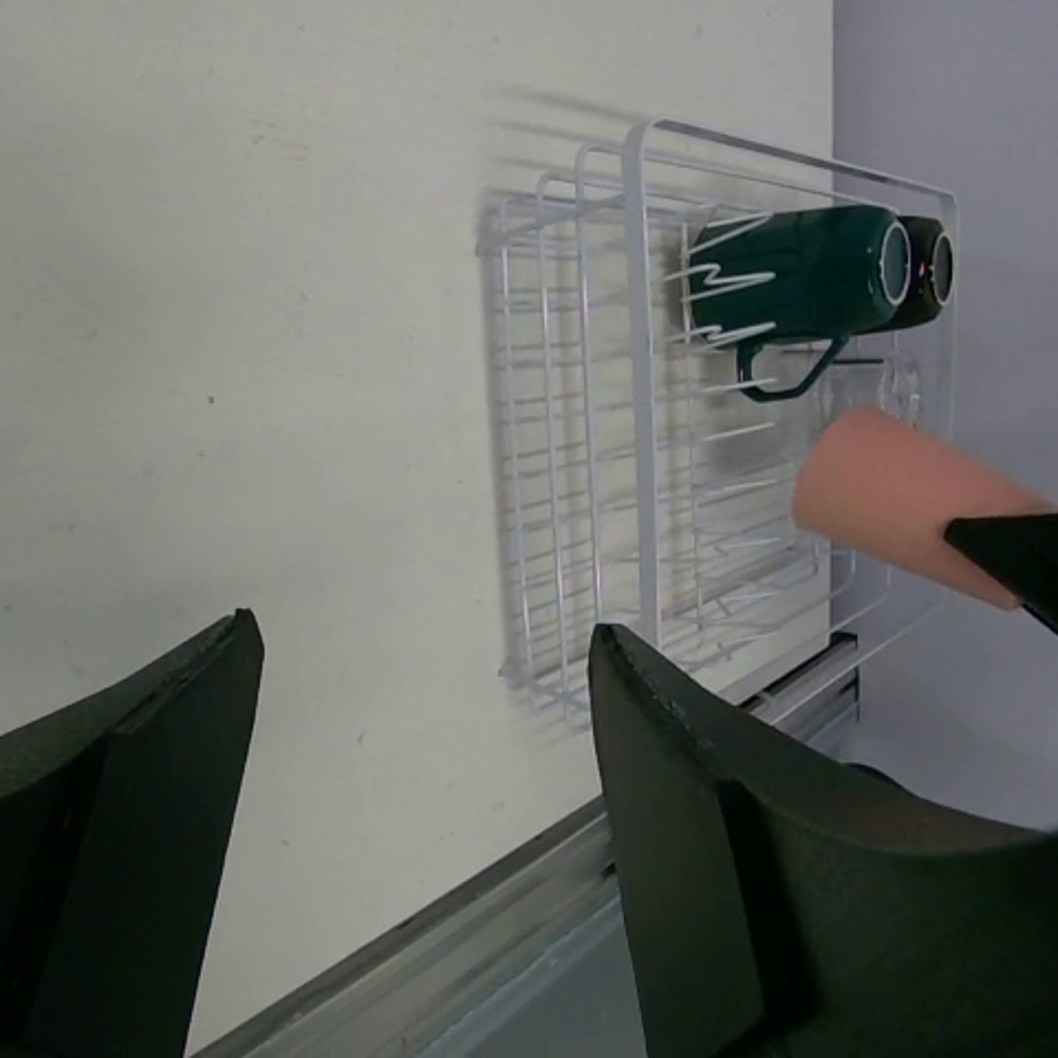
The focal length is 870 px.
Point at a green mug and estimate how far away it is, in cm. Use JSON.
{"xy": [810, 274], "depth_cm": 49.8}
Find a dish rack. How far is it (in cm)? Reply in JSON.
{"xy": [644, 472], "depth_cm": 38.2}
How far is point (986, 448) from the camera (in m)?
0.725
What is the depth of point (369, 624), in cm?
42.2
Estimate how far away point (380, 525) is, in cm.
42.0
